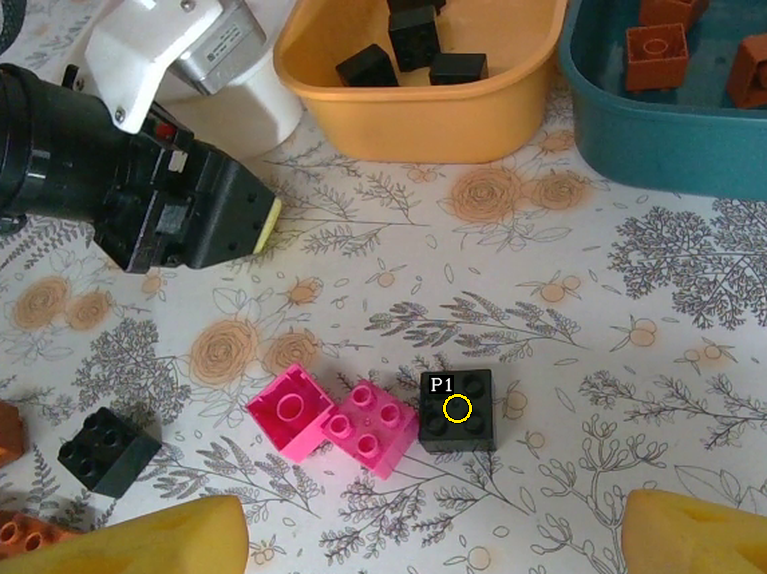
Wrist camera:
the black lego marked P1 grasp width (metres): 0.03
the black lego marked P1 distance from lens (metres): 0.23
